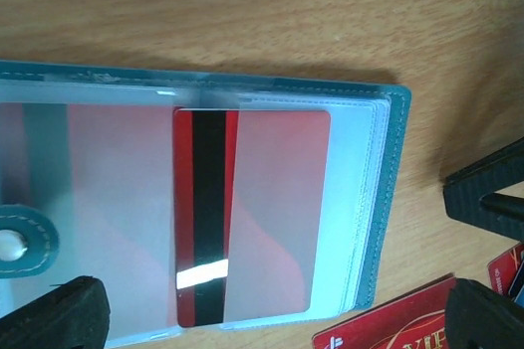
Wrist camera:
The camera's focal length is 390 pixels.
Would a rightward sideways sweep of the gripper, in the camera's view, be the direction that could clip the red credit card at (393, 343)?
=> Yes.
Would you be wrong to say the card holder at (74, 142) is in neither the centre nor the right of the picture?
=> No.
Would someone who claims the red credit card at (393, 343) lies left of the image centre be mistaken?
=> Yes.
